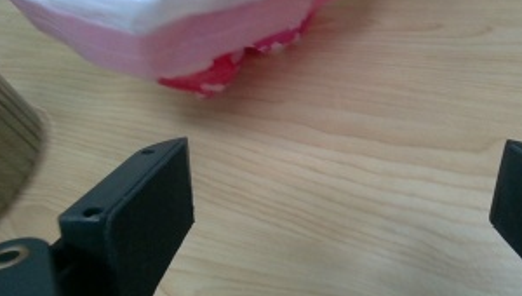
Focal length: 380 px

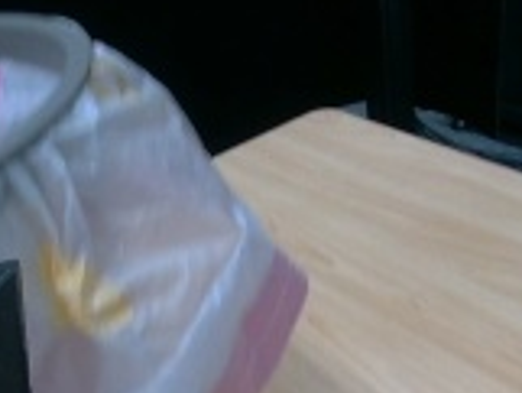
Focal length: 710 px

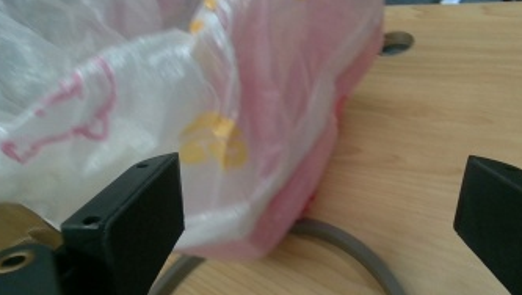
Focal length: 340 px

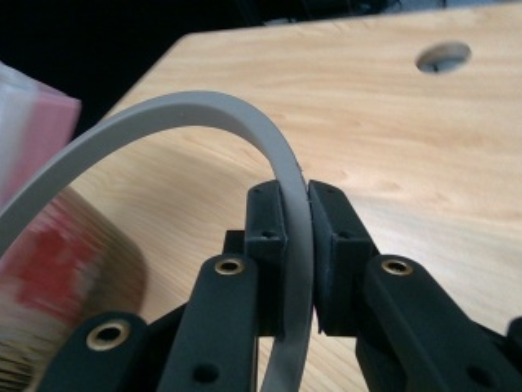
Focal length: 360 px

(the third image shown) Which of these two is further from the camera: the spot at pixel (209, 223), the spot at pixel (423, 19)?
The spot at pixel (423, 19)
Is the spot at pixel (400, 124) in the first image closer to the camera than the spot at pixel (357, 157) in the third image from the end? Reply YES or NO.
YES
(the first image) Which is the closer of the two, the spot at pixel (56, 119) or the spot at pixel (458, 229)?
The spot at pixel (458, 229)
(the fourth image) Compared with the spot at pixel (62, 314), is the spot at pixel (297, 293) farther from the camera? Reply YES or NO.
NO
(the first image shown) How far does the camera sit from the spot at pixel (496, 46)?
23.0 cm
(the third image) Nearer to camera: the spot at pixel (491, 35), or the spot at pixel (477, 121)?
The spot at pixel (477, 121)
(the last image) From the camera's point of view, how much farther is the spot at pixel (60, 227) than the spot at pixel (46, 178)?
8.4 cm
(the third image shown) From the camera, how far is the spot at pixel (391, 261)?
23.1 cm
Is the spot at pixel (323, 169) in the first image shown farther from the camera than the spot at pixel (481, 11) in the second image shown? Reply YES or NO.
NO
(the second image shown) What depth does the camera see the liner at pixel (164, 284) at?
18.7 cm
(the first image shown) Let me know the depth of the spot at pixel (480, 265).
15.6 cm
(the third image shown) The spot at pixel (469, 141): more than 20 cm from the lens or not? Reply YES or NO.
YES
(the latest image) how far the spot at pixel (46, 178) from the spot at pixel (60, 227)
9.9 cm
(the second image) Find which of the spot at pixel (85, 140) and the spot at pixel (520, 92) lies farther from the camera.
The spot at pixel (520, 92)
